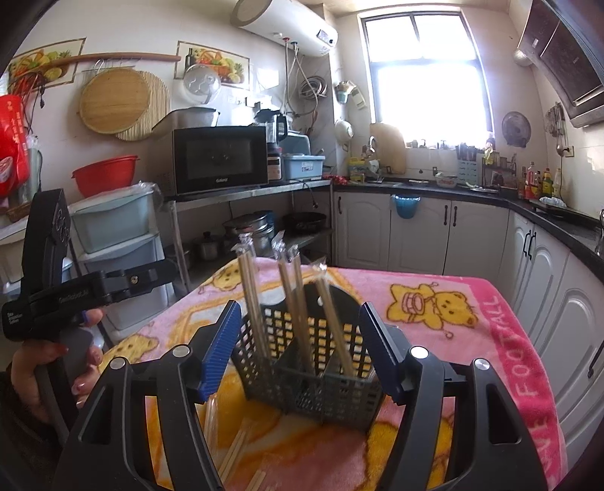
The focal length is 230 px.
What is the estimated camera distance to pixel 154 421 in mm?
203

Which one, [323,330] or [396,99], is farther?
[396,99]

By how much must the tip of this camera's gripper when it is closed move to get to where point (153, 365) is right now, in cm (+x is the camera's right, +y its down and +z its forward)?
(-5.9, 0.9, -6.0)

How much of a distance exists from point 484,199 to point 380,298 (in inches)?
45.45

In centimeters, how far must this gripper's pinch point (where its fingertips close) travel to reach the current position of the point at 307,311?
13.7

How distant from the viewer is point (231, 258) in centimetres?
115.9

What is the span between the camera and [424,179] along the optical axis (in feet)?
5.551

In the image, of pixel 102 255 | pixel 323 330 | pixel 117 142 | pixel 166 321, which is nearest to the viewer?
pixel 323 330

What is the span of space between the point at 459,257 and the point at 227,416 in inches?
59.19

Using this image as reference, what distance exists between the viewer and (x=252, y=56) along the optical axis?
1.234 metres

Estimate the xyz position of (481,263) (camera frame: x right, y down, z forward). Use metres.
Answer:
(1.150, 0.096, 1.139)

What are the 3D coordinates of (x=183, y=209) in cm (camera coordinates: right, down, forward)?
(-42.2, -14.2, 75.9)

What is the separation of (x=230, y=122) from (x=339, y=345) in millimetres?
1447

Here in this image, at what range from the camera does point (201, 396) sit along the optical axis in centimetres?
6.1

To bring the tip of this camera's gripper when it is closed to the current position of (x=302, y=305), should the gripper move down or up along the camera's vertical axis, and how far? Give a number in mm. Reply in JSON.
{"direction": "down", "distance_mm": 25}

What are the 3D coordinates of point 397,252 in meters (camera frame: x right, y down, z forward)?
(0.665, 0.024, 1.487)

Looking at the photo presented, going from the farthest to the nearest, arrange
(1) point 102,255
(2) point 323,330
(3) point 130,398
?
1. (1) point 102,255
2. (2) point 323,330
3. (3) point 130,398

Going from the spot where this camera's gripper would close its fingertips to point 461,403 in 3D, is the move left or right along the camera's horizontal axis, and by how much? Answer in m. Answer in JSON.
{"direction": "right", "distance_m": 0.059}

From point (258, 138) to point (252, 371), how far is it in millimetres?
876

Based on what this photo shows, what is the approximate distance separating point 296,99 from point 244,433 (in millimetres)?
2074

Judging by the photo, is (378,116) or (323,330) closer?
(323,330)

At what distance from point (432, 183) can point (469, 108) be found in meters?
0.835

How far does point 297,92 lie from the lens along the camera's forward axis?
1643mm

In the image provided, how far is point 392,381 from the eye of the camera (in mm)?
69

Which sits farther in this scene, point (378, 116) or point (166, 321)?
point (378, 116)

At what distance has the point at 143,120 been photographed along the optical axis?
797mm

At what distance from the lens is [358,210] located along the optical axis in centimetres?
156.5
